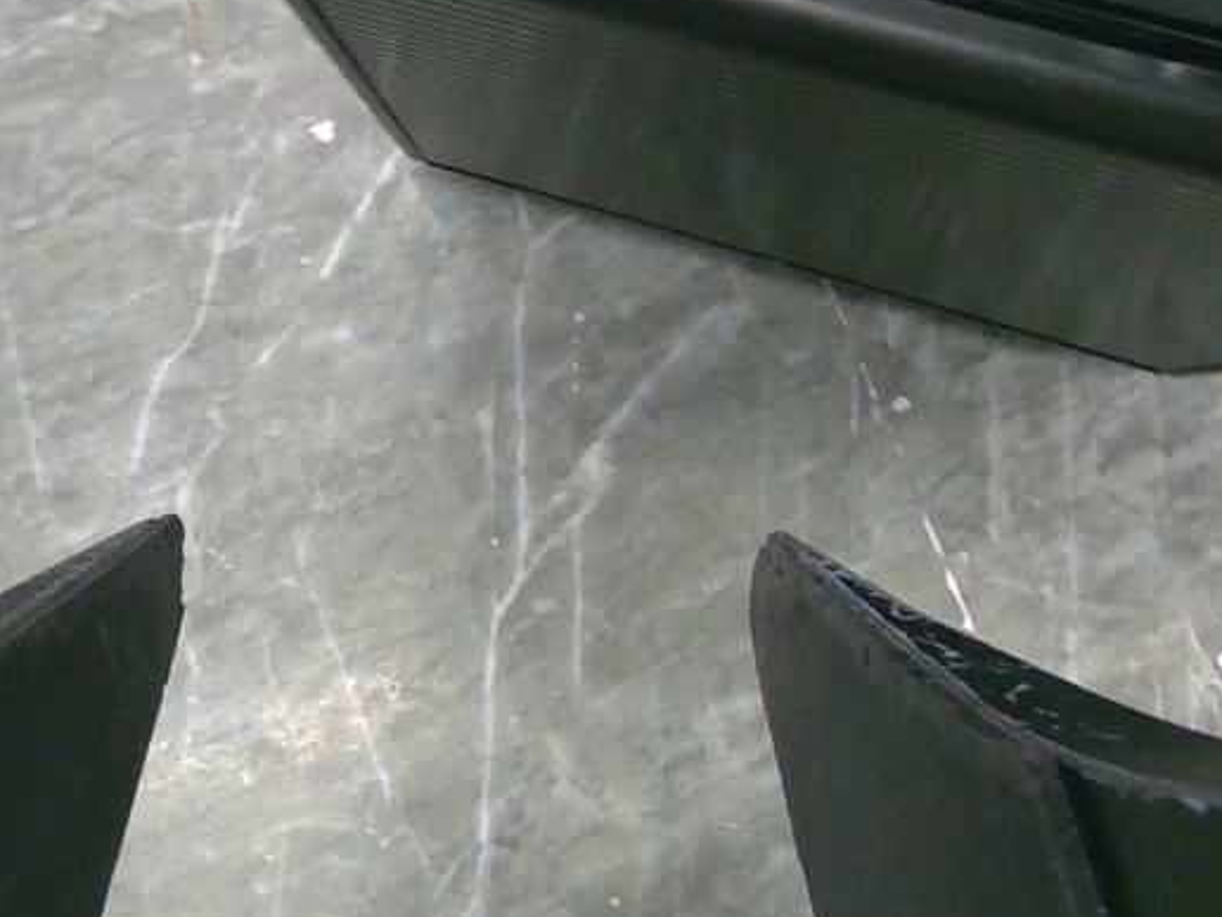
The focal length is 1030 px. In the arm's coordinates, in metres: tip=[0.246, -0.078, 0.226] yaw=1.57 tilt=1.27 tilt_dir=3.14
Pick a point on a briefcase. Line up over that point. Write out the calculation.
Briefcase: at (1161, 159)
Spot straight below the gripper: (472, 715)
Offset right in the picture: about 0.123 m
Offset up in the picture: about 0.074 m
Picture right, in the arm's axes = (cos(yaw), sin(yaw)) = (cos(1.57), sin(1.57)) = (0.001, 1.000)
Picture up, in the arm's axes = (-sin(yaw), cos(yaw)) = (-1.000, 0.001)
Move = offset right * picture right + offset up * picture up = 0.123 * (0.001, 1.000) + 0.074 * (-1.000, 0.001) = (-0.074, 0.123) m
Target = tip + move = (0.246, -0.078) + (-0.074, 0.123) = (0.172, 0.045) m
Distance to move = sqrt((-0.074)^2 + 0.123^2) = 0.144 m
Already lined up (within 0.02 m)? 0.144 >= 0.02, so no
